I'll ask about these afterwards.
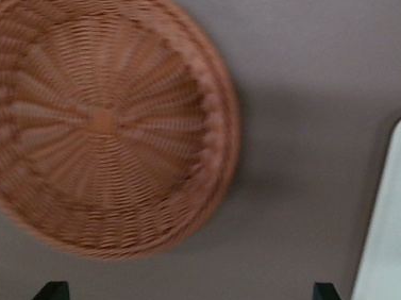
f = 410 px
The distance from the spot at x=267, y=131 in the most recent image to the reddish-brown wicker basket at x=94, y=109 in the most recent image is 18.8cm.
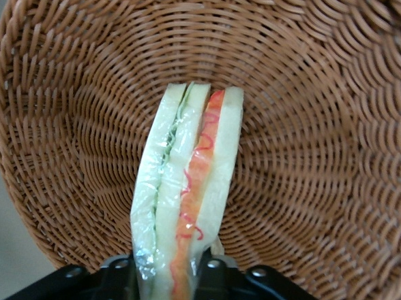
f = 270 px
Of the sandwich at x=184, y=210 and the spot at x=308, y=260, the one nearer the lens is the sandwich at x=184, y=210.
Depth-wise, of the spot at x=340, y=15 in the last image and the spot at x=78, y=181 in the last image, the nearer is the spot at x=340, y=15 in the last image.
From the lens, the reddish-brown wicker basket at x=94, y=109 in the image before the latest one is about 45.6cm away.
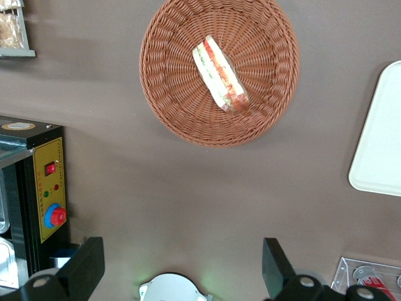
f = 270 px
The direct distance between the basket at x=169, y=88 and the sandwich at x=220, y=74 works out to 13.9cm.
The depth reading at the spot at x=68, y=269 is 11.5cm.
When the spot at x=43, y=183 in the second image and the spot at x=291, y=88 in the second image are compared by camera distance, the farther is the spot at x=43, y=183 in the second image.
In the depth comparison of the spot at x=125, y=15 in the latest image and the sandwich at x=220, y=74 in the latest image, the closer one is the sandwich at x=220, y=74 in the latest image.
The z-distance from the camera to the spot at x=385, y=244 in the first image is 45.5cm.
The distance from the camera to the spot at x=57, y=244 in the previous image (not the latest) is 21.6cm.
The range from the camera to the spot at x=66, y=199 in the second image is 22.5cm.
